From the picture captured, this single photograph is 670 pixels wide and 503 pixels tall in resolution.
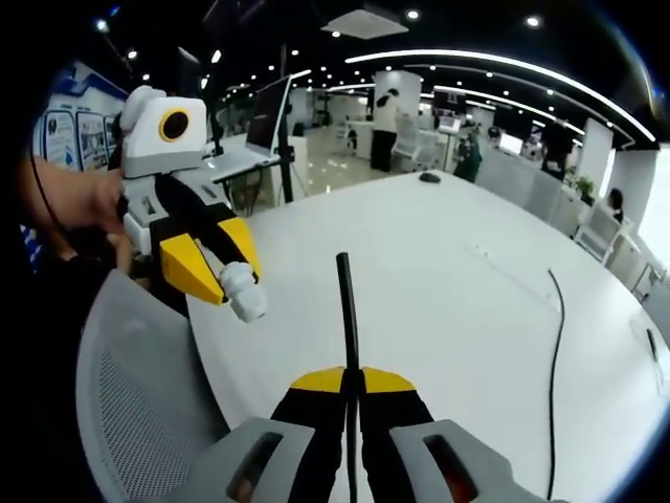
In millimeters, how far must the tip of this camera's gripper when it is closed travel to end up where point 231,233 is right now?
111

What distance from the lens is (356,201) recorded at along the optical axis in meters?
0.659

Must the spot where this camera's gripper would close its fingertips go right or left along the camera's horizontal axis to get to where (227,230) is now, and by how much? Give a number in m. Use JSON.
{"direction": "left", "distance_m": 0.081}

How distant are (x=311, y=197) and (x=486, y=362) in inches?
25.09

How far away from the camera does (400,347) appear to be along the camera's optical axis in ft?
0.950

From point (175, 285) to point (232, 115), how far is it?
19.499ft

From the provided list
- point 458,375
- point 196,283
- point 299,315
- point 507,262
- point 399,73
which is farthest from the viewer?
point 399,73

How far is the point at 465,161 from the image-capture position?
2035 millimetres

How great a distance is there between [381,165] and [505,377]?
3623mm

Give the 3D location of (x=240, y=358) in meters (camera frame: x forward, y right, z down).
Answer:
(0.263, -0.146, 0.137)

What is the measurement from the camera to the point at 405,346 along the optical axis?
0.291 m

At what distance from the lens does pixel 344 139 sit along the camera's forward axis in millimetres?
4271

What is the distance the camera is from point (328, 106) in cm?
475.1

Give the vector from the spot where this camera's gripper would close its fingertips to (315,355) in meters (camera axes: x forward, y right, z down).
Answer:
(0.152, -0.043, 0.066)

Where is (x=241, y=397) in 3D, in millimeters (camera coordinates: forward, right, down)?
(219, -131, 173)

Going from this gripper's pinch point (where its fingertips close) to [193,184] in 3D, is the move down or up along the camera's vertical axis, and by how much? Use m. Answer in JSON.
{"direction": "up", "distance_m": 0.124}

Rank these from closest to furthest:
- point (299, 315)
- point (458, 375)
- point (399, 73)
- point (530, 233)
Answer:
point (458, 375)
point (299, 315)
point (530, 233)
point (399, 73)

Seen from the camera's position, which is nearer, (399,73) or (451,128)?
(451,128)

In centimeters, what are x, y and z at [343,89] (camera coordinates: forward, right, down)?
(471.0, -2.7, -464.3)

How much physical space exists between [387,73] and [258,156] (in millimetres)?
5949

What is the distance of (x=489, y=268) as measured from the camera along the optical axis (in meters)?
0.427

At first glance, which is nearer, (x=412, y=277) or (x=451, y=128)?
(x=412, y=277)

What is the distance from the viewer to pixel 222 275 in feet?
0.352

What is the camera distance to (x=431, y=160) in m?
2.614

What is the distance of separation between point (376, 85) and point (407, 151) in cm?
364.8

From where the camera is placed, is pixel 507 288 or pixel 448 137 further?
pixel 448 137

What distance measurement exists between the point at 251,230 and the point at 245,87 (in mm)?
5955
